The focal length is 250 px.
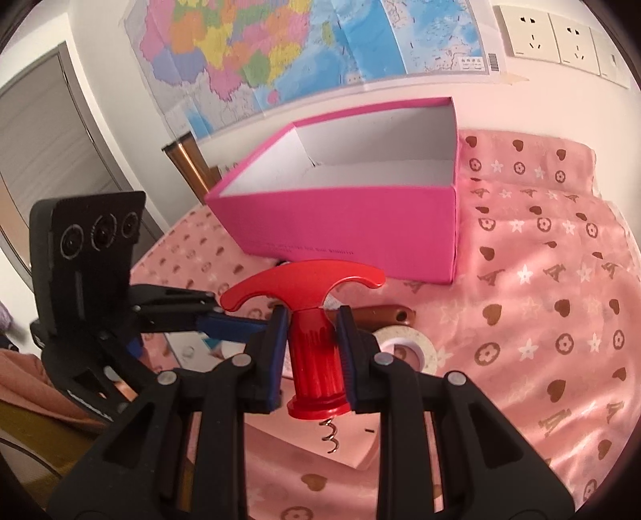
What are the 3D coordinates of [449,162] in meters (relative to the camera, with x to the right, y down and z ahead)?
(0.214, -0.138, 0.320)

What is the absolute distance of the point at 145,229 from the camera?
1.312 meters

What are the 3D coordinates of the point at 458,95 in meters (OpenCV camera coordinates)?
(0.222, -0.236, 0.266)

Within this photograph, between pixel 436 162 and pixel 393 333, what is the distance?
0.945ft

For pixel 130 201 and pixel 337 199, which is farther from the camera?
pixel 337 199

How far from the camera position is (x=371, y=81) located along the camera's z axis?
324 mm

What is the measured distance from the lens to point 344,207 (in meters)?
0.190

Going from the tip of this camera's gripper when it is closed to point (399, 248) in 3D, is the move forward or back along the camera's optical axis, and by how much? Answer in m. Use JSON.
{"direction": "forward", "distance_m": 0.066}

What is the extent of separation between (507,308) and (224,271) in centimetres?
34.8

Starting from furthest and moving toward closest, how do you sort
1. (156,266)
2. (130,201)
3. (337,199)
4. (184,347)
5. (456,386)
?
(156,266)
(184,347)
(337,199)
(130,201)
(456,386)

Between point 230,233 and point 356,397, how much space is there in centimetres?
30.5

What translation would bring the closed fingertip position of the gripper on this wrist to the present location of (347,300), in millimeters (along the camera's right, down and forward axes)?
(35, 11, 106)

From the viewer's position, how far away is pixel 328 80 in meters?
0.358

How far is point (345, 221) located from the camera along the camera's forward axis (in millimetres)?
202

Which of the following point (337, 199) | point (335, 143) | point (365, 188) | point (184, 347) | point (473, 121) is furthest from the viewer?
point (335, 143)

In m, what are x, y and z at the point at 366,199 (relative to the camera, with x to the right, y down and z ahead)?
(0.040, -0.038, 0.173)

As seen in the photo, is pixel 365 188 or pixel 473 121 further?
pixel 473 121

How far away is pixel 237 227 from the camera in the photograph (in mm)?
307

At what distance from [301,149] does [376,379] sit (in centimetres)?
44.8

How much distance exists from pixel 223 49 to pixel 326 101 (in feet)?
0.916

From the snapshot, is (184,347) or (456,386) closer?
(456,386)

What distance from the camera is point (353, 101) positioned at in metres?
0.368

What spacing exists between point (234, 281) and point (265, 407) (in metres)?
0.271

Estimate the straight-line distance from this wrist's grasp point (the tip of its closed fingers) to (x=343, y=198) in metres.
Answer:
0.097

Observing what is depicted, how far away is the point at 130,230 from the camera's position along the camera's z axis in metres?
0.132

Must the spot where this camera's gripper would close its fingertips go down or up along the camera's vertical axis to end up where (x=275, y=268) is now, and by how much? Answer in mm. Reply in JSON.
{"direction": "up", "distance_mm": 28}

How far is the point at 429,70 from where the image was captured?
26.3 cm
